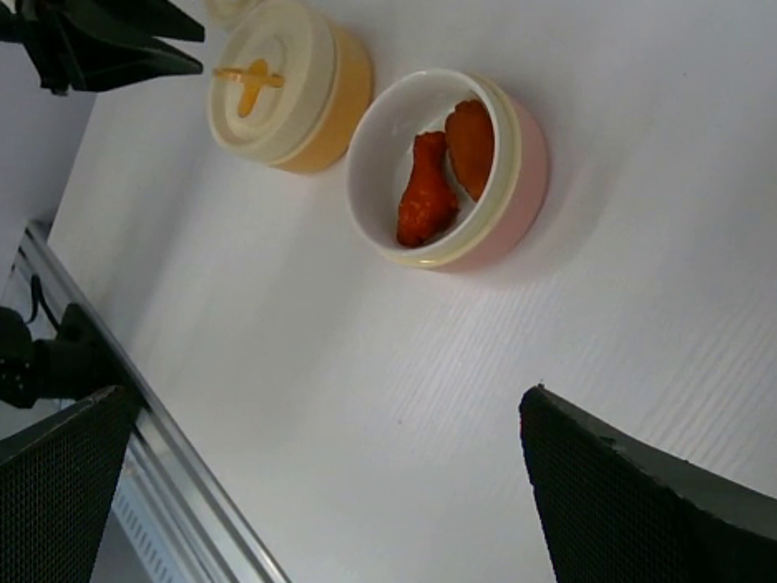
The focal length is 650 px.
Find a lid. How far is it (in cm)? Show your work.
Pixel: (273, 83)
Endpoints: (237, 153), (310, 9)
Apparent size = √((310 − 237)² + (153 − 9)²) = 161 px
Actual size ≈ 11.0 cm
Distance from the camera = focal length × actual size ÷ apparent size = 650 × 11.0 ÷ 161 = 44.4 cm
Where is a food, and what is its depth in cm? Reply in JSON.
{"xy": [427, 213], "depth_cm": 38.1}
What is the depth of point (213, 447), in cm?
56.1
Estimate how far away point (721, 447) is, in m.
0.298
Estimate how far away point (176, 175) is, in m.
0.650
